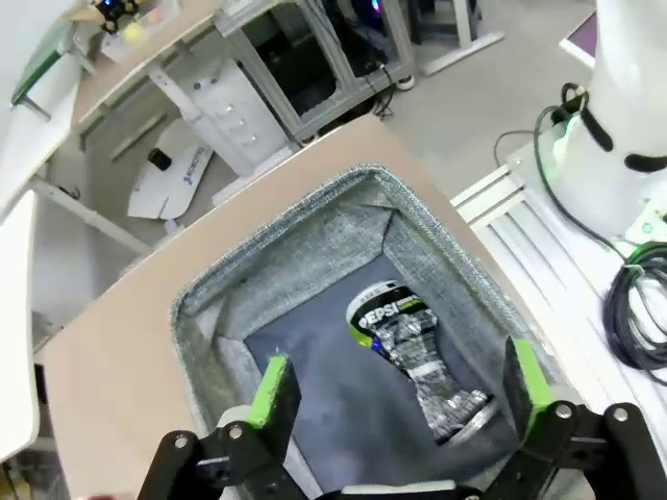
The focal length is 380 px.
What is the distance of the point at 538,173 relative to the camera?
0.447 metres

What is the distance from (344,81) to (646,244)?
1.280m

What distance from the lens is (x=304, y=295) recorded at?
337mm

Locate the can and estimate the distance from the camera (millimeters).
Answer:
(417, 349), 255 millimeters

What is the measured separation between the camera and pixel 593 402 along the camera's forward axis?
13.17 inches

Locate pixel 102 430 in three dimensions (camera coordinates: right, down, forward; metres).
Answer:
(-0.282, 0.213, 0.364)

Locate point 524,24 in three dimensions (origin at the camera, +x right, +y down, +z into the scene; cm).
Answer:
(95.1, -115.6, 146.7)

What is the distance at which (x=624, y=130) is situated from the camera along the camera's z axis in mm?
252

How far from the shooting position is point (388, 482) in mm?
258

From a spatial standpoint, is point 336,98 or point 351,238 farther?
point 336,98

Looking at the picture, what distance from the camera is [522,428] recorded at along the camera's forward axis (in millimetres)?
98

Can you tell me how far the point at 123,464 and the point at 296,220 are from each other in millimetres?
344

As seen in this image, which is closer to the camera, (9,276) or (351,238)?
(351,238)

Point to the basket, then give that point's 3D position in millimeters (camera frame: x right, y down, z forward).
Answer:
[314, 251], at (-18, -4, 337)

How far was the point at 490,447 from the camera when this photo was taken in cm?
24.8

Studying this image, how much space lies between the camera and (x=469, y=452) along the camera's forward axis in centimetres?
25.1

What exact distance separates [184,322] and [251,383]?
8.0 cm

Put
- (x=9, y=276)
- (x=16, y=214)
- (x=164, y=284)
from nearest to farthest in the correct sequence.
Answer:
1. (x=164, y=284)
2. (x=9, y=276)
3. (x=16, y=214)

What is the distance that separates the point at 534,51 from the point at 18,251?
1.996 metres
